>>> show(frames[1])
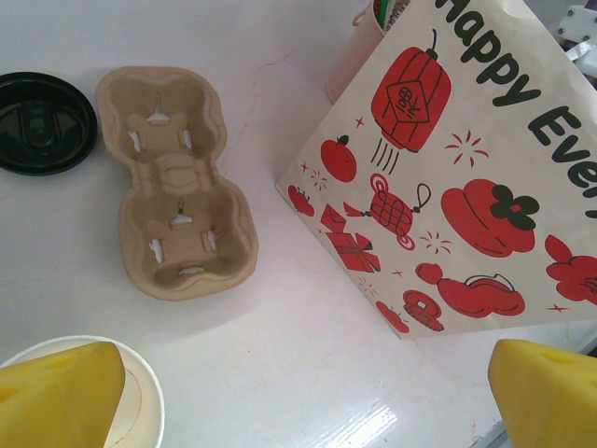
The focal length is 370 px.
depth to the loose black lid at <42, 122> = 31.5 cm
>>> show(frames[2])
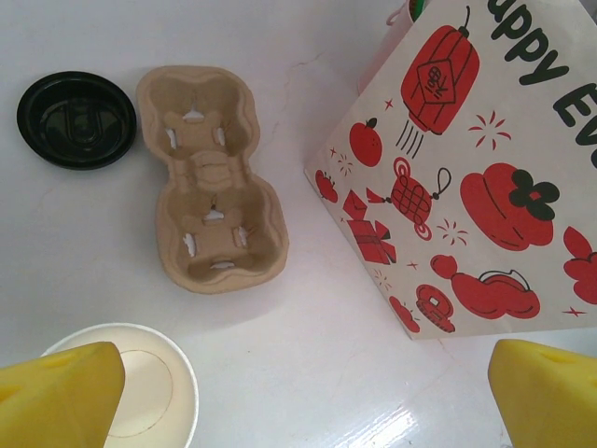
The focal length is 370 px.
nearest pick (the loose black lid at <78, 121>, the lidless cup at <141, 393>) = The lidless cup
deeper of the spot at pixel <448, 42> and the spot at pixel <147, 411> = The spot at pixel <147, 411>
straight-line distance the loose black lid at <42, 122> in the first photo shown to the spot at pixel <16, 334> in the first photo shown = 17.7 cm
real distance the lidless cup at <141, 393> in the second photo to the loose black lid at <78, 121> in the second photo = 24.1 cm
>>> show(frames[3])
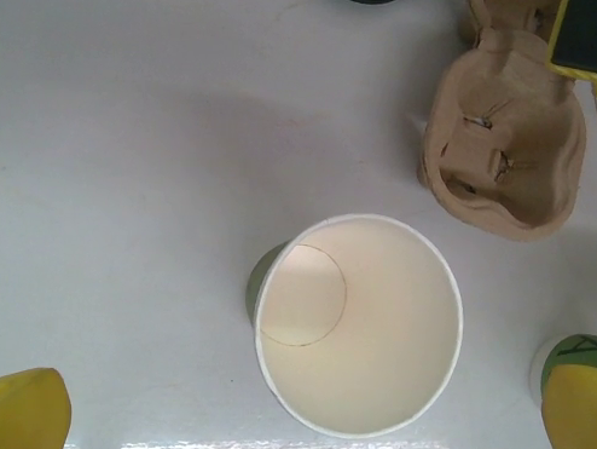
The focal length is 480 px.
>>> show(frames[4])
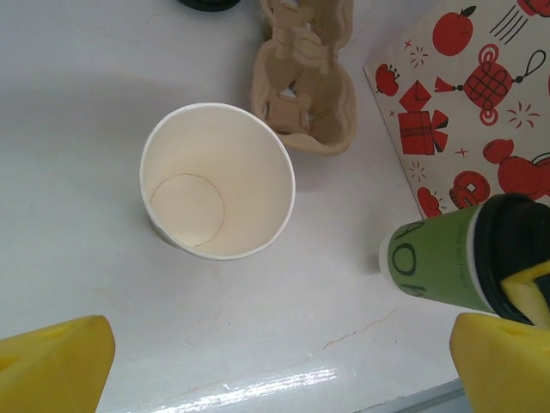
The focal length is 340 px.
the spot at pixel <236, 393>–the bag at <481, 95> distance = 32.4 cm
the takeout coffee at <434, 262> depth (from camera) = 25.0 cm
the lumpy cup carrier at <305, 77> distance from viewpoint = 32.7 cm
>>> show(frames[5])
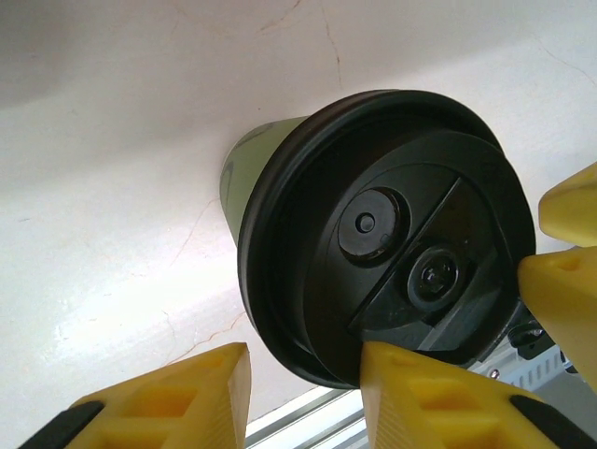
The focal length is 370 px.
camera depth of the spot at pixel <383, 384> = 7.0 cm
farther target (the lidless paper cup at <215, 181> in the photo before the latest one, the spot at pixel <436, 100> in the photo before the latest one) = The spot at pixel <436, 100> in the photo before the latest one
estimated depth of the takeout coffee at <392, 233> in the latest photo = 9.2 cm
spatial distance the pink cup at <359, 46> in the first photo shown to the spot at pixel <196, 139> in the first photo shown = 19.7 cm
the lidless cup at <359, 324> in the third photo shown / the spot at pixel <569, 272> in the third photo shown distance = 17.8 cm
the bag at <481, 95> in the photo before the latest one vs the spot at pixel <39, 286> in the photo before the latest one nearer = The spot at pixel <39, 286> in the photo before the latest one
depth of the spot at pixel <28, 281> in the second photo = 28.3 cm
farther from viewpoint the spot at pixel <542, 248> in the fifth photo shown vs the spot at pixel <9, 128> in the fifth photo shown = The spot at pixel <542, 248> in the fifth photo shown
